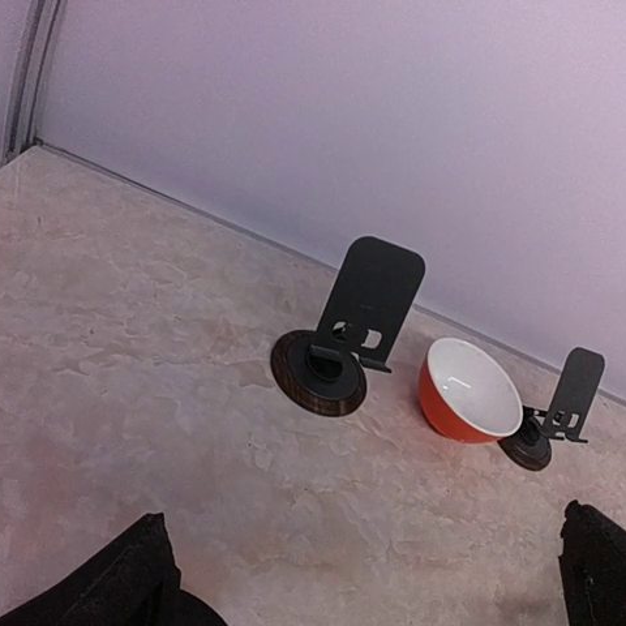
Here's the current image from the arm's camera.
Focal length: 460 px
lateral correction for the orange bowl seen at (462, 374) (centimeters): 10 to the right
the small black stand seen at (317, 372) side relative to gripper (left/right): left
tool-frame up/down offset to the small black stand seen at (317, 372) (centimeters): 13 down
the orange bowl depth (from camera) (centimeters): 46
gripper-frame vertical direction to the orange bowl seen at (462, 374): down
